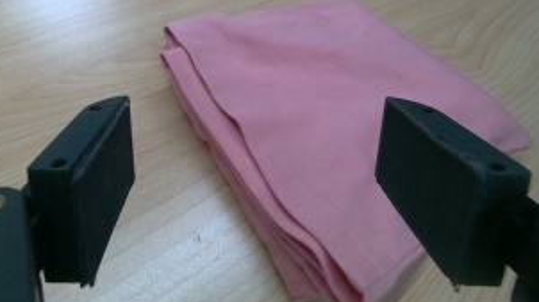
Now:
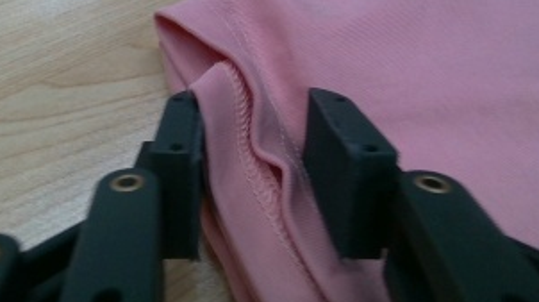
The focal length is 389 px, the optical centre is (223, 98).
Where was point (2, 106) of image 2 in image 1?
[94, 70]
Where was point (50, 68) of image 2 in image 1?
[116, 55]
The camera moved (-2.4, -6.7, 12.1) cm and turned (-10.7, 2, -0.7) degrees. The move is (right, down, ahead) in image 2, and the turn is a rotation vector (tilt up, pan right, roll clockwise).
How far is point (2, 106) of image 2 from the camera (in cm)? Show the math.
In image 1: (94, 70)
Lens distortion: small
With the camera's turn undone = (94, 70) rotated by (10.7, -2, 0.7) degrees = (75, -8)
Shift in y = -8 - 106 = -114 px
Pixels from centre = -8 - 98 = -106 px
Depth = (focal length * move down - pixels from centre * move ahead) / shift = (389 * (-6.7) - (-106) * 12.1) / (-114) = (-2606.3 - (-1282.6)) / (-114) = -1323.7 / (-114) = 11.6 cm
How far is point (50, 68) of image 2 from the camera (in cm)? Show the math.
In image 1: (116, 55)
Lens distortion: small
With the camera's turn undone = (116, 55) rotated by (10.7, -2, 0.7) degrees = (98, -23)
Shift in y = -23 - 68 = -91 px
Pixels from centre = -23 - 98 = -121 px
Depth = (focal length * move down - pixels from centre * move ahead) / shift = (389 * (-6.7) - (-121) * 12.1) / (-91) = (-2606.3 - (-1464.1)) / (-91) = -1142.2 / (-91) = 12.6 cm
